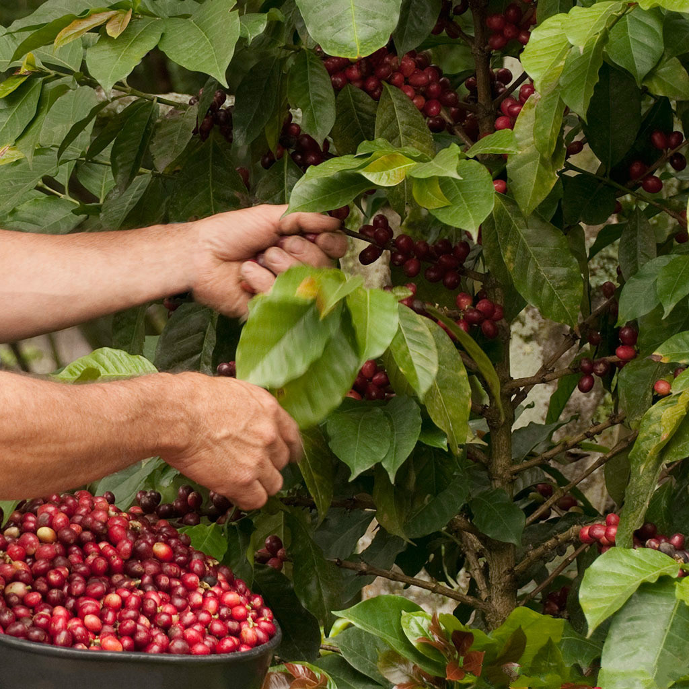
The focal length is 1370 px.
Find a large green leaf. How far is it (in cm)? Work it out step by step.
Position in the image: (449, 392)
Edge pixels: (438, 325), (456, 454)
Size in pixels = sqrt((456 - 438)^2 + (454 - 325)^2) = 130 px
Physical size: about 14.2 cm
Distance from the camera = focal length * physical size / size in pixels = 1370 * 14.2 / 130 = 149.6 cm
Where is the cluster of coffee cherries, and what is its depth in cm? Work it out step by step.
Position in the image: (403, 79)
Edge pixels: (325, 57), (475, 118)
Size in pixels = sqrt((475 - 325)^2 + (118 - 57)^2) = 162 px
Physical size: about 20.1 cm
Distance from the camera = focal length * physical size / size in pixels = 1370 * 20.1 / 162 = 170.0 cm
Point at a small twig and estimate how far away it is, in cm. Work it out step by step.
Position in the image: (410, 582)
Edge pixels: (329, 560), (489, 605)
Size in pixels = sqrt((489 - 329)^2 + (605 - 560)^2) = 166 px
Physical size: about 20.9 cm
Distance from the camera = focal length * physical size / size in pixels = 1370 * 20.9 / 166 = 172.5 cm
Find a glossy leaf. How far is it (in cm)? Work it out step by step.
Position in the image: (312, 94)
Edge pixels: (302, 50), (321, 140)
Size in pixels = sqrt((321 - 302)^2 + (140 - 50)^2) = 92 px
Physical size: about 10.9 cm
Distance from the camera = focal length * physical size / size in pixels = 1370 * 10.9 / 92 = 162.3 cm
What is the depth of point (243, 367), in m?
1.364
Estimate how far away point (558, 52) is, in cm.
143.4
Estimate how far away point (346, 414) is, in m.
1.536
